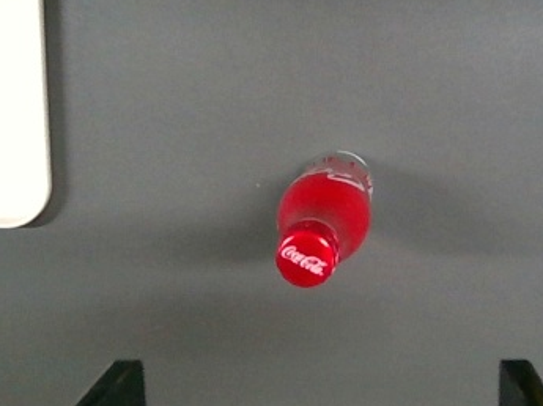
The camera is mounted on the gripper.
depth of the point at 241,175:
0.457m
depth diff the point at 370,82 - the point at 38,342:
-0.082m
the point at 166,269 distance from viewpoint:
0.482m
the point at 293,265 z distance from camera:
0.268m
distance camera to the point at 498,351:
0.453m
